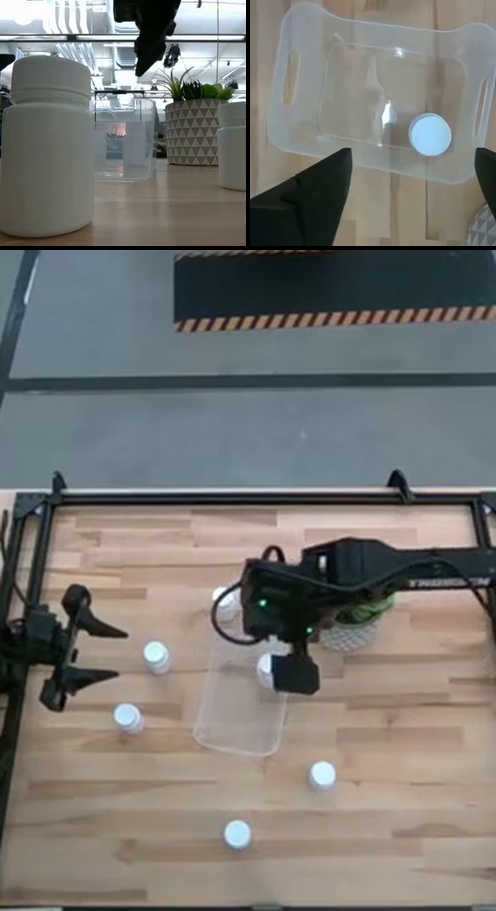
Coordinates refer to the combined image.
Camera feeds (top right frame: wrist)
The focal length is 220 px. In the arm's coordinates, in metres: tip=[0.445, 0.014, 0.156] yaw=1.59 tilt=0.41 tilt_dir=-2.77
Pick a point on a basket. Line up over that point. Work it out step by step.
Basket: at (385, 102)
Spot straight below the gripper: (425, 146)
Gap right in the image ~ -0.051 m
Gap up in the image ~ 0.048 m
Image right, in the arm's axes = (cos(yaw), sin(yaw)) = (cos(1.59), sin(1.59)) = (-0.019, 1.000)
Image up, in the arm's axes = (-sin(yaw), cos(yaw)) = (-1.000, -0.019)
Move = gap right * image right + gap up * image up = -0.051 * (-0.019, 1.000) + 0.048 * (-1.000, -0.019) = (-0.047, -0.052) m
New position = tip + move = (0.445, 0.014) + (-0.047, -0.052) = (0.398, -0.038) m
Length of the move = sqrt((-0.047)**2 + (-0.052)**2) = 0.070 m
Lined up already (within 0.02 m)? 0.070 >= 0.02, so no
